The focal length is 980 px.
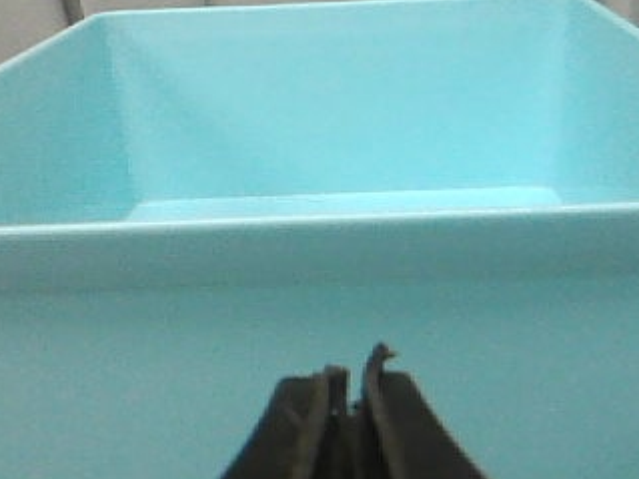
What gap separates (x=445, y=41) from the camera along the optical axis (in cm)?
48.1

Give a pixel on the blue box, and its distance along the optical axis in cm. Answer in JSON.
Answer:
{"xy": [181, 355], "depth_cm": 20.5}

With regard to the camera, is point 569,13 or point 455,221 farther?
point 569,13

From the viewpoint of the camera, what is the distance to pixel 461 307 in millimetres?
197

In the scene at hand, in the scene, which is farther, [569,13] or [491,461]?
[569,13]

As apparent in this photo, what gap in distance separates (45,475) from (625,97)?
0.832ft

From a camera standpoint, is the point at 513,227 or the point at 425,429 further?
the point at 513,227

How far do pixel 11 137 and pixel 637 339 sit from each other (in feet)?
0.801

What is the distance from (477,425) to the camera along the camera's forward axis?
0.689 feet

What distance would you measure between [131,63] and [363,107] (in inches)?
4.66

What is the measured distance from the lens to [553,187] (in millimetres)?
494

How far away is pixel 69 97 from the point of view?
426mm

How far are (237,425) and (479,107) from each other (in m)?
0.314

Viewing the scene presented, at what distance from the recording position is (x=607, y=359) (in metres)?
0.201

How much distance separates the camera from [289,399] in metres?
0.111

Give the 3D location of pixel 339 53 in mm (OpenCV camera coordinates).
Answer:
(10, -93, 486)

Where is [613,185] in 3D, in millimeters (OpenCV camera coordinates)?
(116, -21, 384)

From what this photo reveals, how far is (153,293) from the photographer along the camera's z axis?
199mm
